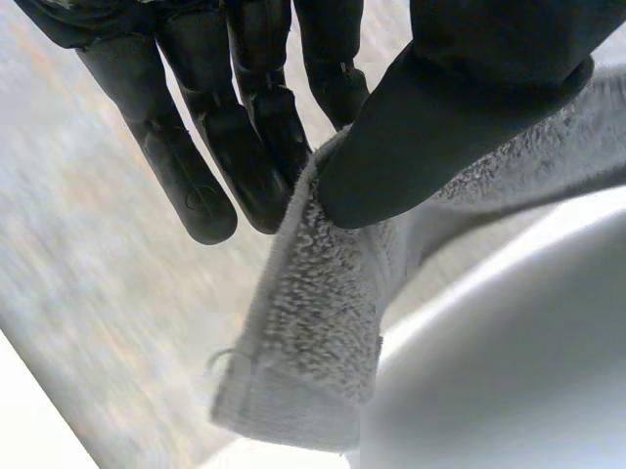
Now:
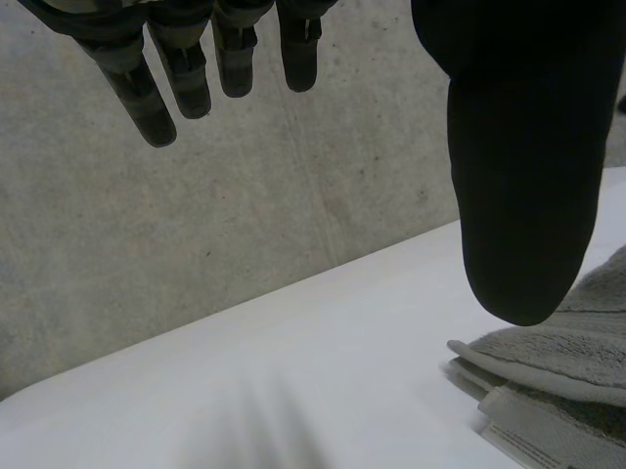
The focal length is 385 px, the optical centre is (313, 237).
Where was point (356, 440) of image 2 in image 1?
out of view
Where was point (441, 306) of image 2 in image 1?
out of view
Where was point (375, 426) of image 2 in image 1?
out of view
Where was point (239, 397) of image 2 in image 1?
out of view
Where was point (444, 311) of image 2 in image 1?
out of view
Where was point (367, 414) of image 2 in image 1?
out of view
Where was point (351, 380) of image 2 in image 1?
out of view
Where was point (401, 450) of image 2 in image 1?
out of view
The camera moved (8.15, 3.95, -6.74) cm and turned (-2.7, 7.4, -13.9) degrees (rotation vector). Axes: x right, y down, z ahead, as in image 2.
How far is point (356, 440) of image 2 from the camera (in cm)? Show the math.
In image 1: out of view, so can't triangulate
Depth by eye ~ 25.4 cm
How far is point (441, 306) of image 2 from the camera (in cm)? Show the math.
In image 1: out of view, so can't triangulate
Depth by eye ~ 41.5 cm
